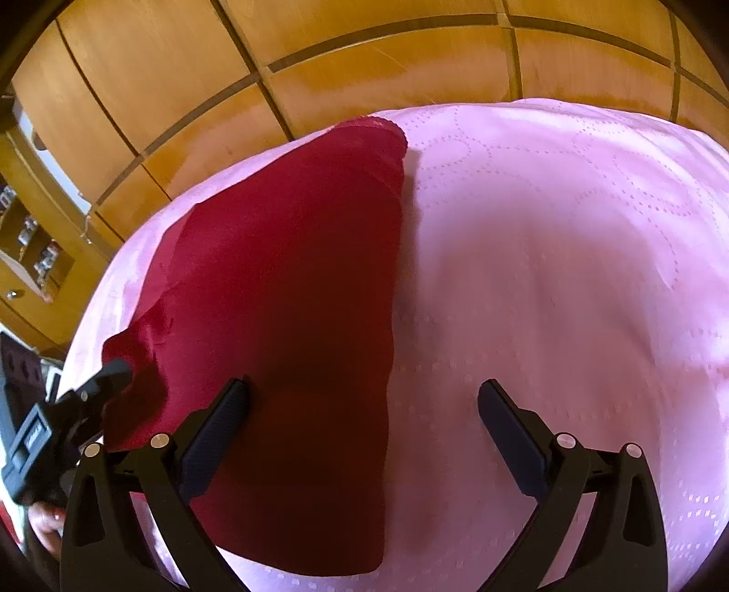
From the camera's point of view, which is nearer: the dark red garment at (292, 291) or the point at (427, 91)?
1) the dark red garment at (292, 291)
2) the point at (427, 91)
1) the dark red garment at (292, 291)

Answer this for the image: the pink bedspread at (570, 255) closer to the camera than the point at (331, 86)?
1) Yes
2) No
1) Yes

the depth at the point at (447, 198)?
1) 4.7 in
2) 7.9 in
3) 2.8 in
2) 7.9 in

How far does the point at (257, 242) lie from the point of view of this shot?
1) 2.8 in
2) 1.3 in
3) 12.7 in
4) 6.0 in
4) 6.0 in

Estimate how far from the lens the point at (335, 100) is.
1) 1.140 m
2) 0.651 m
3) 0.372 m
3) 0.372 m

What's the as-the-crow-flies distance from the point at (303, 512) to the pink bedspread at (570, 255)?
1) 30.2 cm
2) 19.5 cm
2) 19.5 cm

